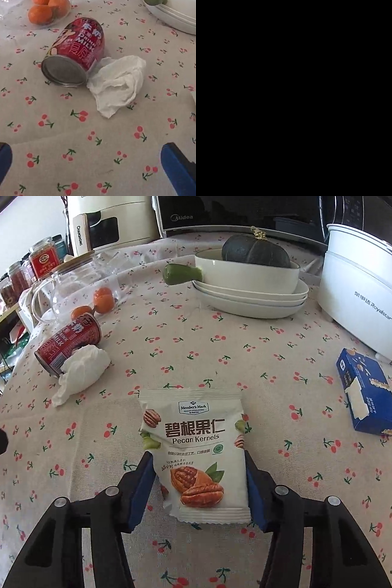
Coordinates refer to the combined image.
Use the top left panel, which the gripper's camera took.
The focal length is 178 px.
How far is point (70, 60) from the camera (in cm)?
16.3
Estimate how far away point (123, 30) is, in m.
0.27
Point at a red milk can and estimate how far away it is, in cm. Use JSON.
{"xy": [74, 52], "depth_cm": 16.7}
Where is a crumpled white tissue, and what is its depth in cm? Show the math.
Location: (116, 83)
Edge pixels: (96, 68), (136, 97)
Span in the image = √((136 - 96)² + (97 - 68)²) = 49 px
Real span ≈ 5.2 cm
Depth = focal length · real span / span in the image = 178 · 5.2 / 49 = 18.9 cm
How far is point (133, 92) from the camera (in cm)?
17.7
